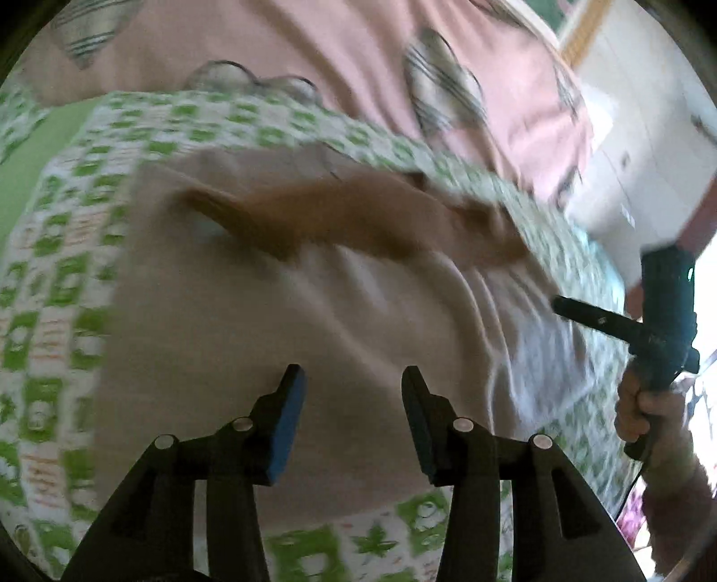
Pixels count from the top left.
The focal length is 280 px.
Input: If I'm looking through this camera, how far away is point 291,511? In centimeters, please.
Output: About 11.0 cm
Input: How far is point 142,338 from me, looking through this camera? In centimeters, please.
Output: About 13.0 cm
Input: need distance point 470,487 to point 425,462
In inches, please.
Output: About 0.9 in
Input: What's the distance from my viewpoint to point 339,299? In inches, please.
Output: About 7.4 in
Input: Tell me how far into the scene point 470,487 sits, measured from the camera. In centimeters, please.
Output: About 5.1 cm
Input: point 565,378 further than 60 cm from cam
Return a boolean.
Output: False
